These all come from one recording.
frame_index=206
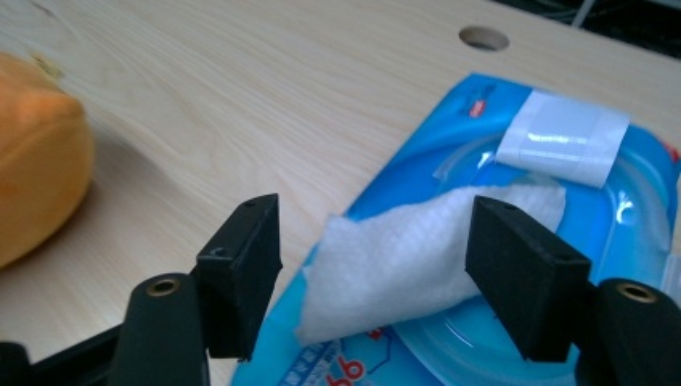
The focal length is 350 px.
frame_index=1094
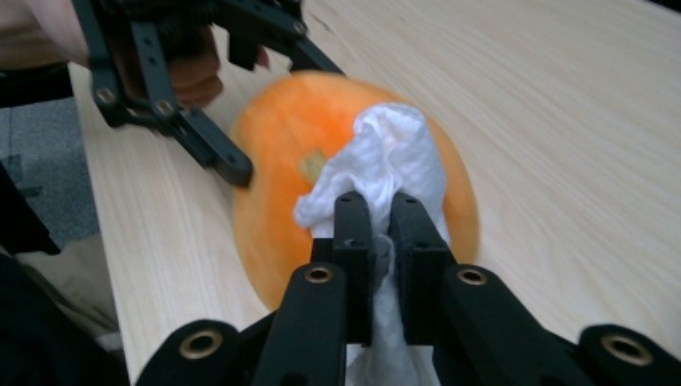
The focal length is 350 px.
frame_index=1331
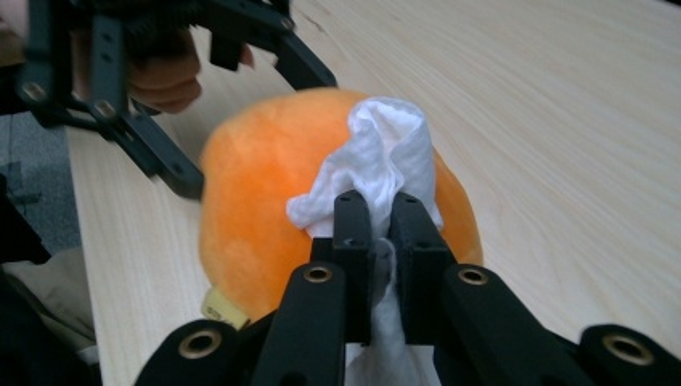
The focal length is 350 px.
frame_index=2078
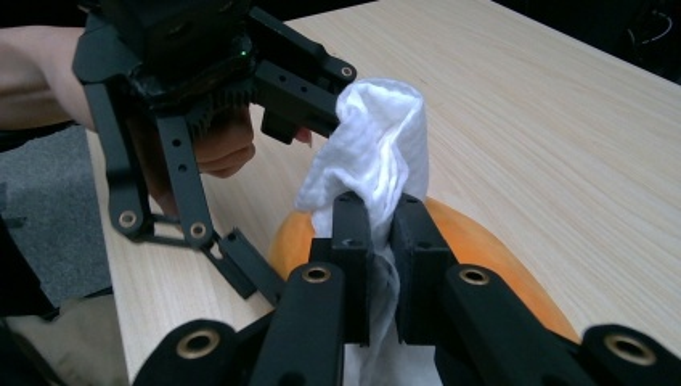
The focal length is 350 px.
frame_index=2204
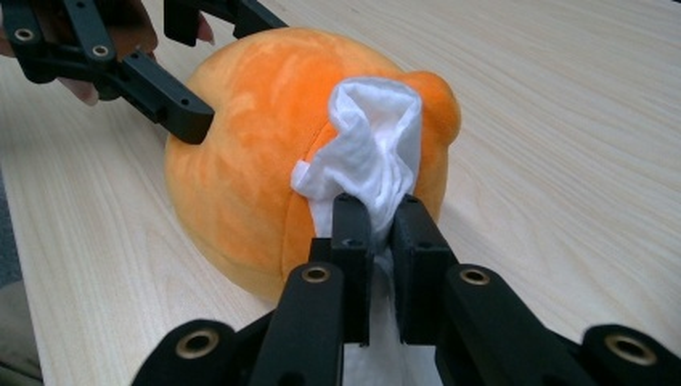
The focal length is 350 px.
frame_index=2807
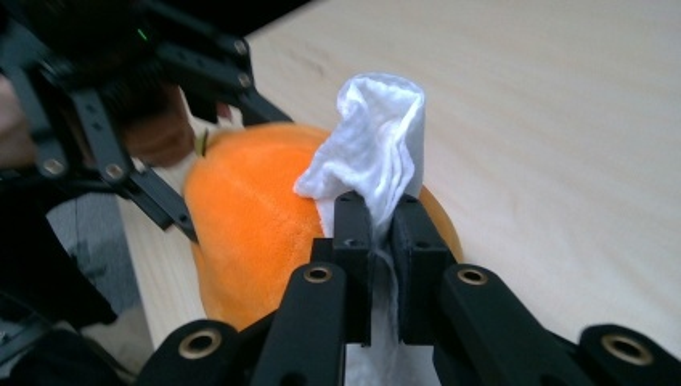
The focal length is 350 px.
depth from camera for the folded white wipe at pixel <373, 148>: About 10.1 centimeters
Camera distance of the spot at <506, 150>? About 26.6 centimeters
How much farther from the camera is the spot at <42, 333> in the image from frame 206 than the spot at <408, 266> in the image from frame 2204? 8.9 centimeters
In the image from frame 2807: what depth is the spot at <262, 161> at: About 11.7 centimeters
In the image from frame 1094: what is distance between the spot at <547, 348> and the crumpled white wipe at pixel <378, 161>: About 6.7 centimeters
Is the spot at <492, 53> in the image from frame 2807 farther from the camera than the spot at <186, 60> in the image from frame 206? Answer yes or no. Yes
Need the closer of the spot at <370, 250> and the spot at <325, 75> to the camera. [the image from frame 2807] The spot at <370, 250>
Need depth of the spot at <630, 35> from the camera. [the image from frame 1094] About 36.0 centimeters
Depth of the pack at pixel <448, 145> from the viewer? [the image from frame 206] About 15.1 centimeters
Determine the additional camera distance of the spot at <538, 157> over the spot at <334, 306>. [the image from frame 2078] About 26.0 centimeters
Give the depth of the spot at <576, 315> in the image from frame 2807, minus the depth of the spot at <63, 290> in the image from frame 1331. -10.8 centimeters
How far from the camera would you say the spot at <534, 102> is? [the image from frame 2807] About 29.2 centimeters
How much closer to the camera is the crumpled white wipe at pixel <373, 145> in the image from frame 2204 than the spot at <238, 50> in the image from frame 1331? 9.9 centimeters
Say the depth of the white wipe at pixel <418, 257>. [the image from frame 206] About 9.2 centimeters
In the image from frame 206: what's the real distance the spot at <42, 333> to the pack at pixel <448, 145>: About 20.6 centimeters
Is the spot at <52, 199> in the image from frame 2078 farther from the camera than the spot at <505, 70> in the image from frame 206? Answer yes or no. Yes
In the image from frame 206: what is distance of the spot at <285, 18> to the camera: About 35.6 centimeters
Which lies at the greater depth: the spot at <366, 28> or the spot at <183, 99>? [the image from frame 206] The spot at <366, 28>
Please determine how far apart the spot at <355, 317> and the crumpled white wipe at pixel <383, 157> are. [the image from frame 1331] About 5.3 centimeters
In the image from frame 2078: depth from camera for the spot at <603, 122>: About 35.3 centimeters
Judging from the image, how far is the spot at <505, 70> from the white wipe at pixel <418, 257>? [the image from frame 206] About 27.9 centimeters
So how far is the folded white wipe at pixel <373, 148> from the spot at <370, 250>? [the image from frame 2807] About 3.6 centimeters
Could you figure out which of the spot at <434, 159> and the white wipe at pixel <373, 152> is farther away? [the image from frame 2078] The spot at <434, 159>
